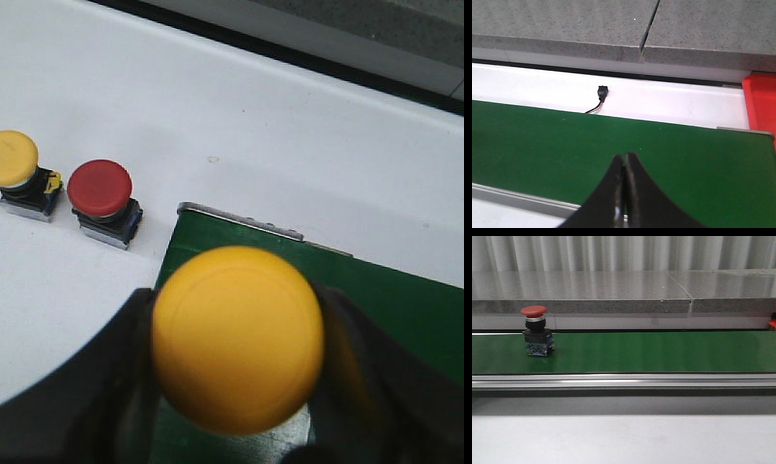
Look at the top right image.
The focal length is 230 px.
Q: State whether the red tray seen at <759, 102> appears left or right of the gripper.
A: right
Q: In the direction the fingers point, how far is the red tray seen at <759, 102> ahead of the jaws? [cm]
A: about 34.5 cm
